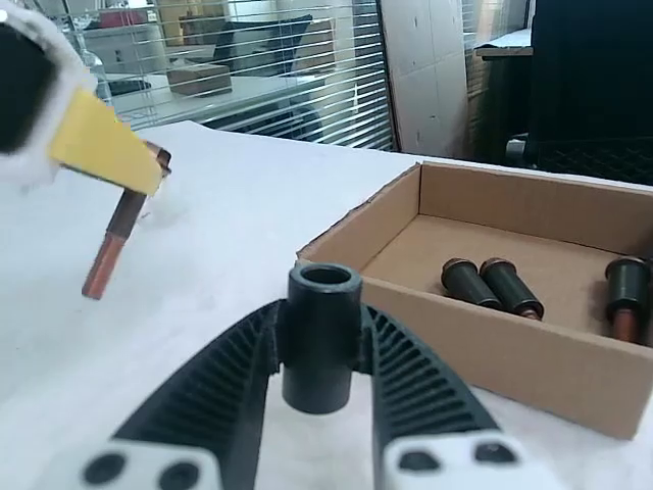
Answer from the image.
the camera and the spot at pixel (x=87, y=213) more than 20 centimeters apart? Yes.
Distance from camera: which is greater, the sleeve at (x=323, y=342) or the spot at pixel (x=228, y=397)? sleeve at (x=323, y=342)
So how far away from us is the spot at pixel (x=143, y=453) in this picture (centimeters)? 7.5
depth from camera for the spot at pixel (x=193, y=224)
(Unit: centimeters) 37.0
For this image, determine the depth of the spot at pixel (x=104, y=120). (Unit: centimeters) 17.2
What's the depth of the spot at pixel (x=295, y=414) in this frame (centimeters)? 19.6
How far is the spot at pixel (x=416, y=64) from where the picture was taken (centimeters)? 128.8
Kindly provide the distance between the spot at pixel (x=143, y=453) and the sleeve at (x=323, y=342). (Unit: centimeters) 5.1
